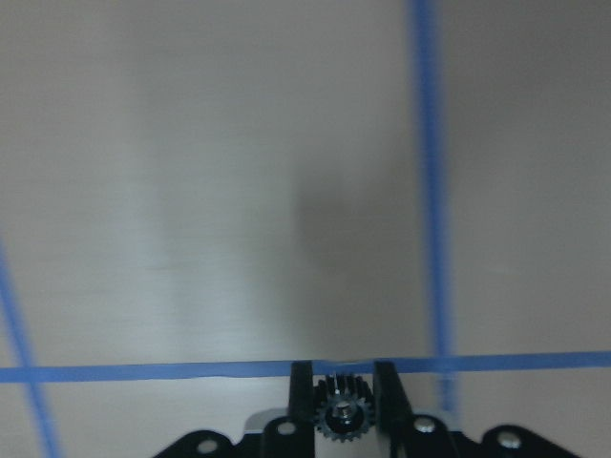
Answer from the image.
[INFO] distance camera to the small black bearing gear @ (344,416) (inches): 6.2
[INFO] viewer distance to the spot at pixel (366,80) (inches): 8.5
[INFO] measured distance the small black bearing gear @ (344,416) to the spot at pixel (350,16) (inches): 6.9
